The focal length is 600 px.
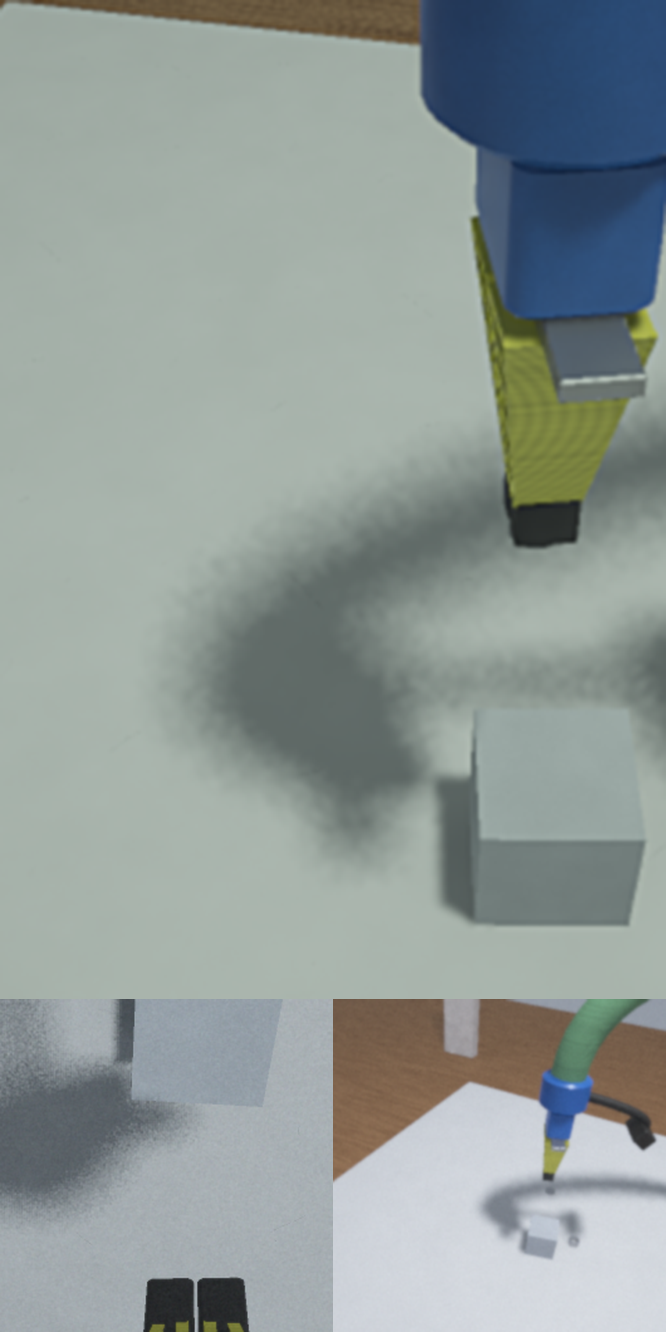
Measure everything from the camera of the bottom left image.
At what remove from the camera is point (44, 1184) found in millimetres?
315

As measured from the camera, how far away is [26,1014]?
25.7 cm

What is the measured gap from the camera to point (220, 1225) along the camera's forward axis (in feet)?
1.100

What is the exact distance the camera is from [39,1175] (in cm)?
31.1

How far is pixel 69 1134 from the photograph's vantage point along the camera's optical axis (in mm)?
296

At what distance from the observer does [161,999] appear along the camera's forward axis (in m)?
0.200

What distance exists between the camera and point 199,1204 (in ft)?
1.067

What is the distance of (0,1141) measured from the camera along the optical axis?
0.298 m

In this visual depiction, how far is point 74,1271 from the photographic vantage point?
1.168ft

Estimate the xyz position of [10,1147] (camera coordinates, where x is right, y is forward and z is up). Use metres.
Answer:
(-0.077, 0.300, 0.009)
